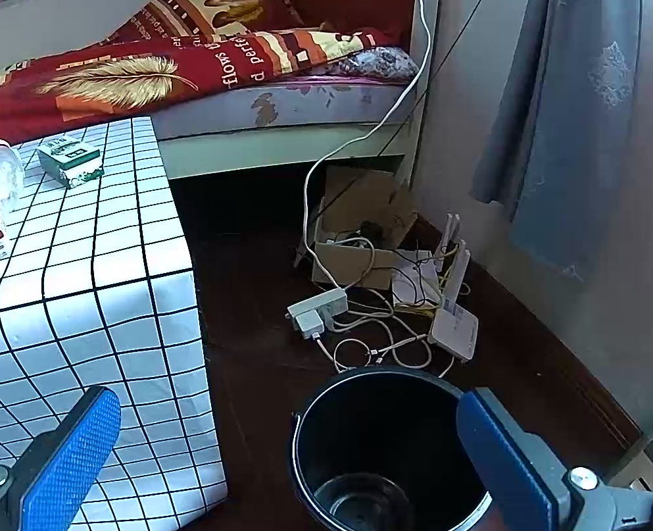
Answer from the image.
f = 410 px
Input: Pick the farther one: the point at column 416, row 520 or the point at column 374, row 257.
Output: the point at column 374, row 257
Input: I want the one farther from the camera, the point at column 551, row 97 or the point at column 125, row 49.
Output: the point at column 125, row 49
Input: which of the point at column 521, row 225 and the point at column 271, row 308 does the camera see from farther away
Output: the point at column 271, row 308
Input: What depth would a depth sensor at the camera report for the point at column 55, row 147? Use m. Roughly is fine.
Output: approx. 0.44 meters
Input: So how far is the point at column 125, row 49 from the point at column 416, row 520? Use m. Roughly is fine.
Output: approx. 1.33 meters
